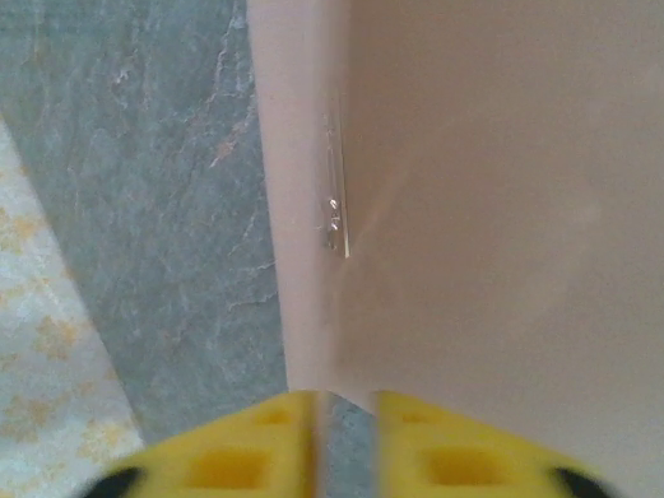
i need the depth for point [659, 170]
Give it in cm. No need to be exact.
17
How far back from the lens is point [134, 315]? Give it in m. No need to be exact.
0.53
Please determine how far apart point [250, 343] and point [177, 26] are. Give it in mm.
234
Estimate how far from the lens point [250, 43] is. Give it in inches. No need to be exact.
11
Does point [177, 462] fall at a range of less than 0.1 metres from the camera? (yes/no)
yes
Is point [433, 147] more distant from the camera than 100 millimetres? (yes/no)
yes
